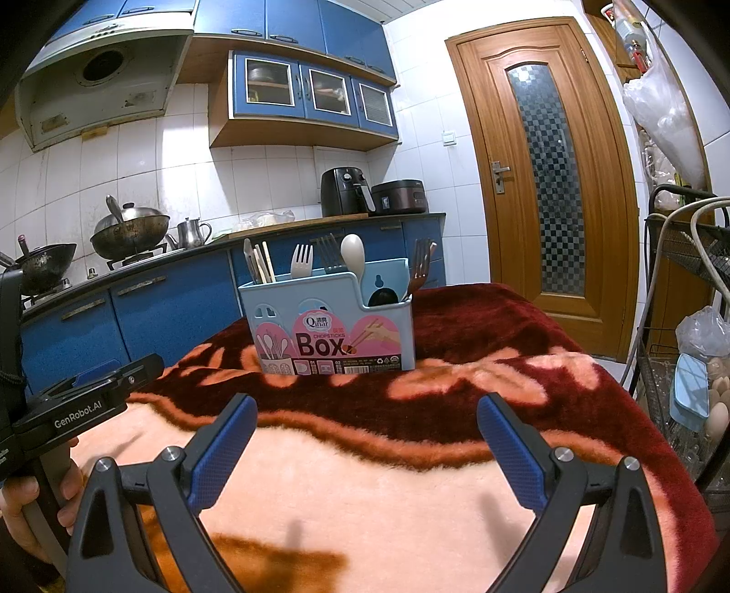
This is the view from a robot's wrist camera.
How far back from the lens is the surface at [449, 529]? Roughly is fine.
approx. 0.11 m
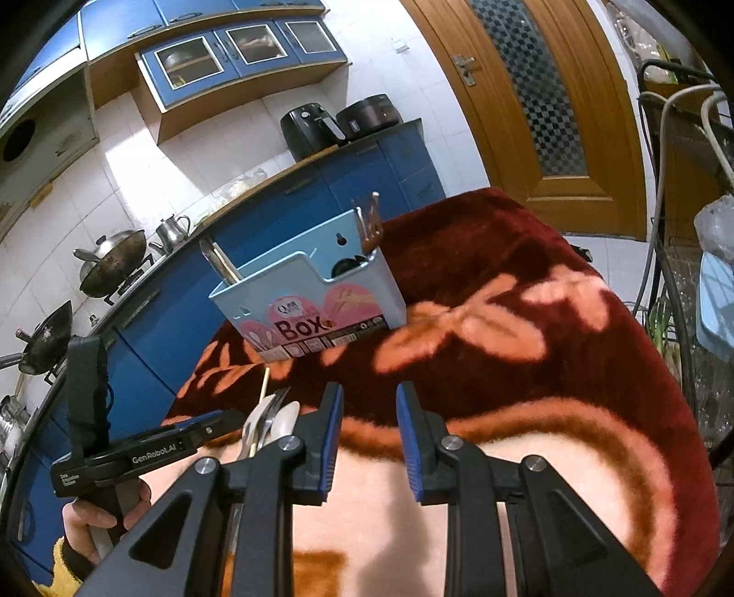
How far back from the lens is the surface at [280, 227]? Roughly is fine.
approx. 0.86 m
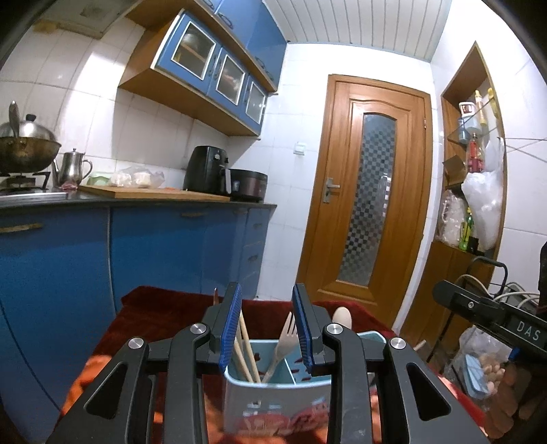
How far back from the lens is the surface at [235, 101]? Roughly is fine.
approx. 1.14 m
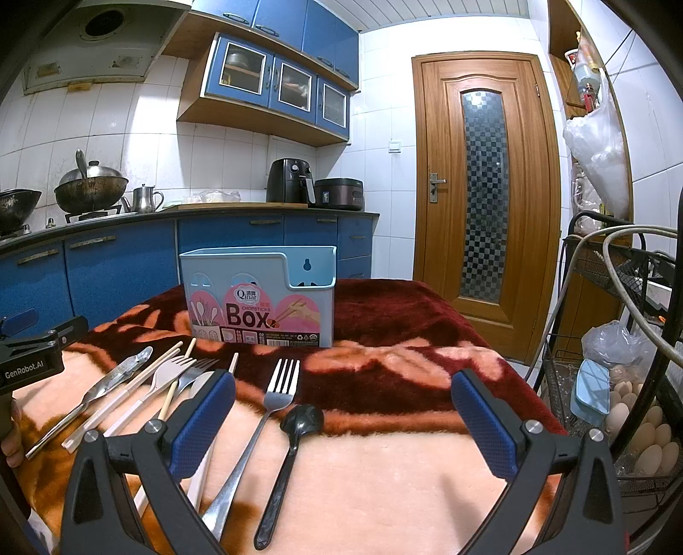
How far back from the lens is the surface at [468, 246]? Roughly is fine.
approx. 1.36 m
